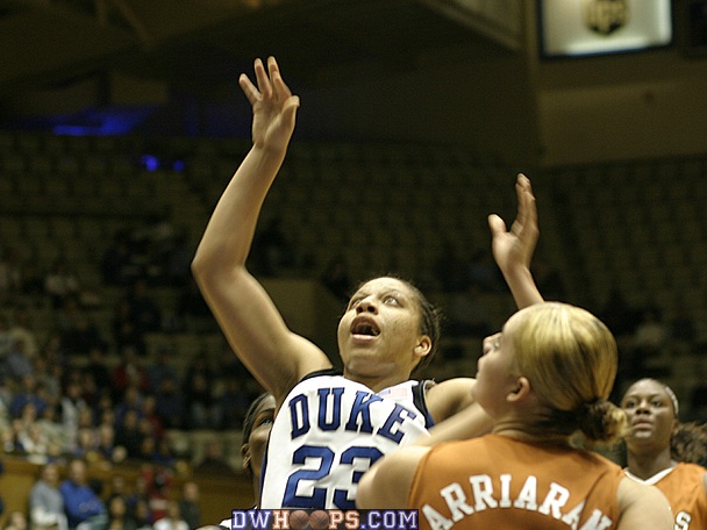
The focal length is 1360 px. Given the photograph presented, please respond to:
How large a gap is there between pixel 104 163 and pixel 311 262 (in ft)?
12.5

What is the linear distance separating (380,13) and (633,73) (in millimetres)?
4623

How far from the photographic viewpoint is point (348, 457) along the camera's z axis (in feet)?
10.3

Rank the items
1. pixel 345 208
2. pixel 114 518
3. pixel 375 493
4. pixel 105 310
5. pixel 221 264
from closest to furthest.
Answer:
1. pixel 375 493
2. pixel 221 264
3. pixel 114 518
4. pixel 105 310
5. pixel 345 208

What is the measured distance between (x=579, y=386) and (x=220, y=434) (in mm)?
12991

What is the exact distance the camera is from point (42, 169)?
19.6 m

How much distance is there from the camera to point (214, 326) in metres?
17.7

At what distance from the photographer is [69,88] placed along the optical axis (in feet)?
73.9

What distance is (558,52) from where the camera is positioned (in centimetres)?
1521

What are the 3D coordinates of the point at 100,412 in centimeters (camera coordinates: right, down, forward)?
(-267, 155, 1428)

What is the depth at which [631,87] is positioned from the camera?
22.1m

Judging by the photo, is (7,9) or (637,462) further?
(7,9)

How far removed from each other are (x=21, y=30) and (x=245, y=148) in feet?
12.9

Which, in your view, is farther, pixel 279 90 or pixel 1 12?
pixel 1 12

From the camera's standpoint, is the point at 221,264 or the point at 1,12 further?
the point at 1,12

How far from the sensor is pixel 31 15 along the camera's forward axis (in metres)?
19.8

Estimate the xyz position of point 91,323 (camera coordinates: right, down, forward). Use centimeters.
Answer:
(-313, 70, 1617)

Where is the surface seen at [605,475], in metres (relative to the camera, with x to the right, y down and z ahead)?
(0.45, 0.38, 2.47)

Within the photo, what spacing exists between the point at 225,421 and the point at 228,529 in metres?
11.5

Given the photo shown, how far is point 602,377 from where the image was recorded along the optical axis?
8.11 feet

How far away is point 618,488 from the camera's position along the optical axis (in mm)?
2450

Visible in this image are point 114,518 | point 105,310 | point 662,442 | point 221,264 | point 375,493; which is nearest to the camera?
point 375,493

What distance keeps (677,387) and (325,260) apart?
531 centimetres
